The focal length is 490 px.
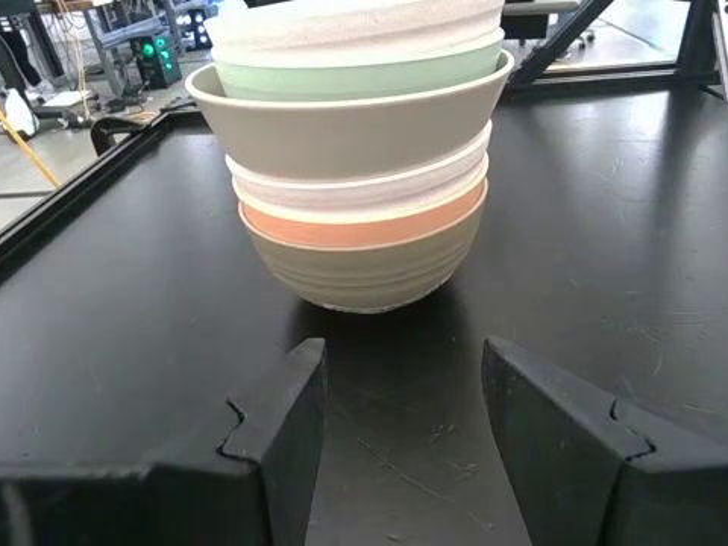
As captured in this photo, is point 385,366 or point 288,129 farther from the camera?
point 385,366

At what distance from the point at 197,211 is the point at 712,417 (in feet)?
1.414

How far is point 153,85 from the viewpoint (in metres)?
5.434

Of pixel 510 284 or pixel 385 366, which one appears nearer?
pixel 385 366

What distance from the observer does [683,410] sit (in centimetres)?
23.7

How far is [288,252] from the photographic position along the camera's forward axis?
259 mm

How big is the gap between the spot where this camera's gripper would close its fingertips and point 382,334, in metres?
0.197

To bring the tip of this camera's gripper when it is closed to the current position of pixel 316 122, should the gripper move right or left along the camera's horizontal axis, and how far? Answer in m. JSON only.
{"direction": "left", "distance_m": 0.030}

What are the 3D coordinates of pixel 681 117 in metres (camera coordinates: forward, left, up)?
(0.557, -0.362, 0.177)

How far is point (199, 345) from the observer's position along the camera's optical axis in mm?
314

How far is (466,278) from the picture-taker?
13.52 inches

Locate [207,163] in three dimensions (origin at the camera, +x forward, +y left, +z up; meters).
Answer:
(0.588, 0.188, 0.132)

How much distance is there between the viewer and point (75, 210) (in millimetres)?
512

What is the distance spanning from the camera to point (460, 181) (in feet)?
0.811

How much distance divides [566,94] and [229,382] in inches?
23.65

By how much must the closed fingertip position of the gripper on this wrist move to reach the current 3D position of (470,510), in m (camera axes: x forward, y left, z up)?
(0.098, -0.036, -0.081)

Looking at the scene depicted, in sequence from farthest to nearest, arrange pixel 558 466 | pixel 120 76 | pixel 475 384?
1. pixel 120 76
2. pixel 475 384
3. pixel 558 466

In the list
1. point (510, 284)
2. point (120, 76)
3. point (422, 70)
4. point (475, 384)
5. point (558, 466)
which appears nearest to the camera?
point (558, 466)

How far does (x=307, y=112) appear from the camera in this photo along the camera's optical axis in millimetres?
202

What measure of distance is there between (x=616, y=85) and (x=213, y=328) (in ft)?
2.066

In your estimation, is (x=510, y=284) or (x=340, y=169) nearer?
(x=340, y=169)

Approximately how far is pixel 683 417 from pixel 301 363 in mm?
225

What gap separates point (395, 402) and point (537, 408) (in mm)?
187

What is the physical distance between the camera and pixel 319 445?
0.307ft

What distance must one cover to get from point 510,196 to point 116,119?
553 millimetres

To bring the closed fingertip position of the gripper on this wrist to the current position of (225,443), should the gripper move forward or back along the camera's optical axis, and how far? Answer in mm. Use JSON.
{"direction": "back", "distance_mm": 48}

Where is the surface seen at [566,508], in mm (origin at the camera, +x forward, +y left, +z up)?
(71, -30, -35)
